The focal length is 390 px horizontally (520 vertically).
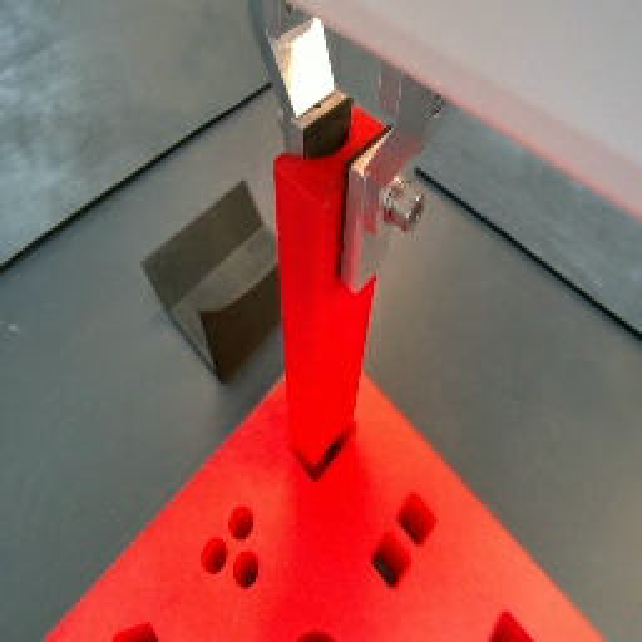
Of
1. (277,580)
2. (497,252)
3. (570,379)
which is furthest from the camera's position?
(497,252)

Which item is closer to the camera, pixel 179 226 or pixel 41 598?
pixel 41 598

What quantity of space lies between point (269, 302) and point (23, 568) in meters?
0.22

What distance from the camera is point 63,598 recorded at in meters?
0.26

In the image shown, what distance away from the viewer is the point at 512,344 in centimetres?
35.0

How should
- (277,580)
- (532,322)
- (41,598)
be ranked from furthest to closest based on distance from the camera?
(532,322) > (41,598) > (277,580)

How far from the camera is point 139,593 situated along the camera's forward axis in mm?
217

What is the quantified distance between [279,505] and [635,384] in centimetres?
31.3

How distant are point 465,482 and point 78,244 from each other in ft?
1.32

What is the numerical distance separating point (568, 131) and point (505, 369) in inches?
12.26

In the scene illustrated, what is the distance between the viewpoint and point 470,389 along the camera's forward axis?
0.33m

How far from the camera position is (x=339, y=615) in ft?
0.70

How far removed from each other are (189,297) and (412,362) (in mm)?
208

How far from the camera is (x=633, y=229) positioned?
0.35 meters

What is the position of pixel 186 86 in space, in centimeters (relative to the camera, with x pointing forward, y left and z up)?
(47.4, 15.4, 21.6)

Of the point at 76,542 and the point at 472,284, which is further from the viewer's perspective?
the point at 472,284

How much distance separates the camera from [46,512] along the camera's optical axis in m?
0.28

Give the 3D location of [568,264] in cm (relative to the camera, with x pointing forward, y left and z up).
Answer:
(37.5, -24.5, 4.3)

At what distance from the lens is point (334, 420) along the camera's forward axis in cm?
22.3

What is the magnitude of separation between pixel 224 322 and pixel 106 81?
28.7 centimetres

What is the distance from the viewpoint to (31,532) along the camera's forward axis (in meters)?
0.28

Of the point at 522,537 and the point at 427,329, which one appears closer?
the point at 522,537

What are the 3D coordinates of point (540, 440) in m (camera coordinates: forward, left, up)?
(0.311, -0.181, -0.070)
